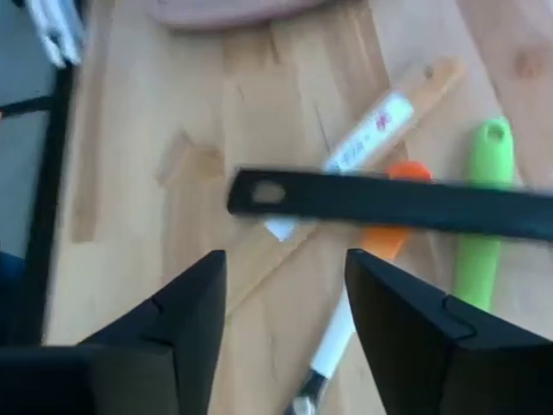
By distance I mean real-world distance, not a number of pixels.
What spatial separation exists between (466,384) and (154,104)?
20.9cm

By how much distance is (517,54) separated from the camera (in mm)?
188

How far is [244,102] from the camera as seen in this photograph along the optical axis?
0.207 metres

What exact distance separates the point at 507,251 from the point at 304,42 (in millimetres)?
149

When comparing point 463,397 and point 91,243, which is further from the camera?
point 91,243

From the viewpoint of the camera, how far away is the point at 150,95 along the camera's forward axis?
22.2cm

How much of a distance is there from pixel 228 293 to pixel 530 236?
0.121 meters

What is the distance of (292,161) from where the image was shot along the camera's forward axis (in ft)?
0.622

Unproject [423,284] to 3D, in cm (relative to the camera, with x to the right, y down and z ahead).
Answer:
(3.2, 1.7, 8.4)

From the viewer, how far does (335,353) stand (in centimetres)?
15.2

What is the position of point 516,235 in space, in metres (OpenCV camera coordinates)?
(0.087, 0.010, 0.139)

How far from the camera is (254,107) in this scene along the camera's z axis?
20.5cm

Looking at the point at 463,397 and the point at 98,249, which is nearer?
the point at 463,397

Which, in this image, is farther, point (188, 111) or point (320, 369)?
point (188, 111)

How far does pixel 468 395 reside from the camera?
0.059m

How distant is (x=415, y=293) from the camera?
0.258ft

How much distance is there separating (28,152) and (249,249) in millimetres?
159

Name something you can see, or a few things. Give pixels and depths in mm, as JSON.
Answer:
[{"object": "long black spoon handle", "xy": [433, 208], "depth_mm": 146}, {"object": "green handle", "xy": [476, 268], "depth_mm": 154}]
